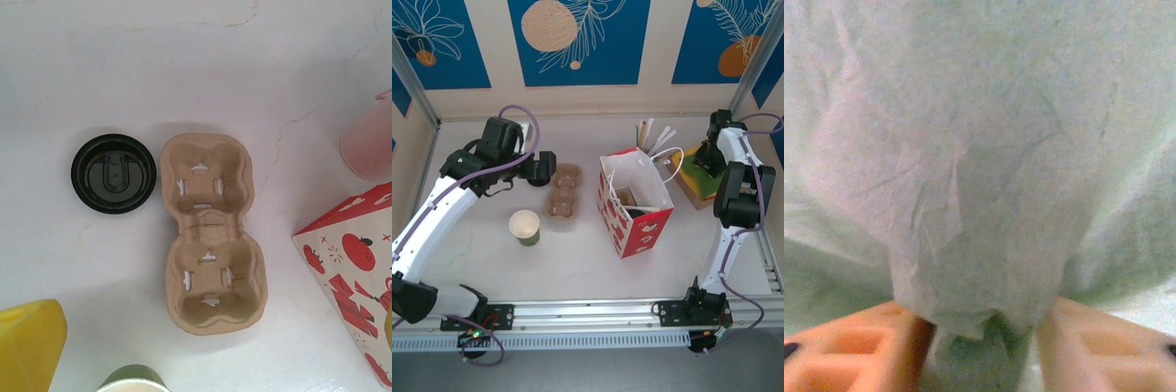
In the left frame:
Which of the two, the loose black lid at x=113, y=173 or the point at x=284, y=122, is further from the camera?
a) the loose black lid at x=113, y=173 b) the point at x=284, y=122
b)
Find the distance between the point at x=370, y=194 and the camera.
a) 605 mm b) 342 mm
b)
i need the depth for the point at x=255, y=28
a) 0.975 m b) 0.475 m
b)
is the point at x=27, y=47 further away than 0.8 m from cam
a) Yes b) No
b)
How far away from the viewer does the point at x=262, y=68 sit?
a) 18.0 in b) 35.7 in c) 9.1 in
a)
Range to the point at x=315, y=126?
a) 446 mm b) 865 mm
a)
